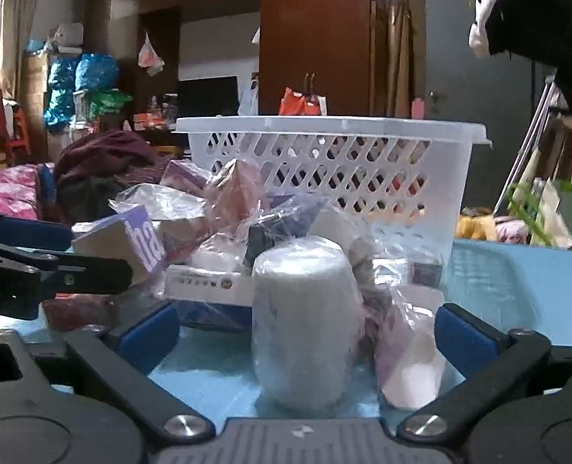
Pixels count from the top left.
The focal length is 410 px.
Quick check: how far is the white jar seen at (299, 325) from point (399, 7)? 10 feet
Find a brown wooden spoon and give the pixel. can't see any brown wooden spoon
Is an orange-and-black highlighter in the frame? no
